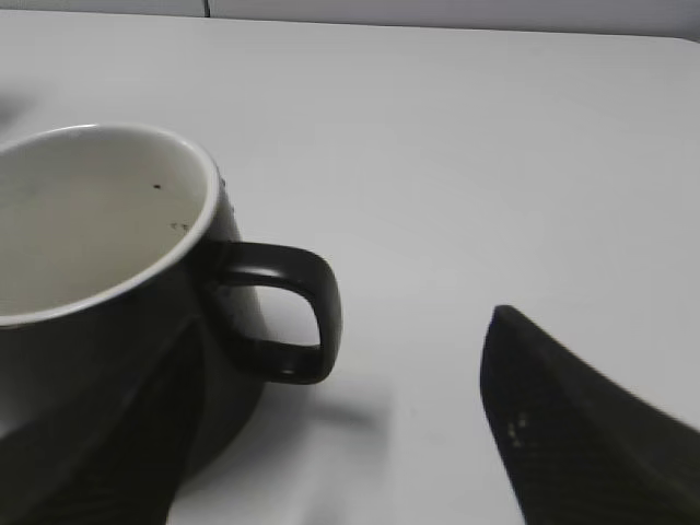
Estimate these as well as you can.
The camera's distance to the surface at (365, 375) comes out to 19.5 centimetres.
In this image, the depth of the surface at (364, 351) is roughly 20.2 centimetres.
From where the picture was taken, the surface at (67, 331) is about 11.5 centimetres away.
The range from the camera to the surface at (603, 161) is 28.8 centimetres.
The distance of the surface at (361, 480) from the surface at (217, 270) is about 8.2 centimetres.
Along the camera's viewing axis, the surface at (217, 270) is 13.7 centimetres out.
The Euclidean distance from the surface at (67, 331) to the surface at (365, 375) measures 10.7 centimetres.
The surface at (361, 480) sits 16.8 centimetres from the camera.
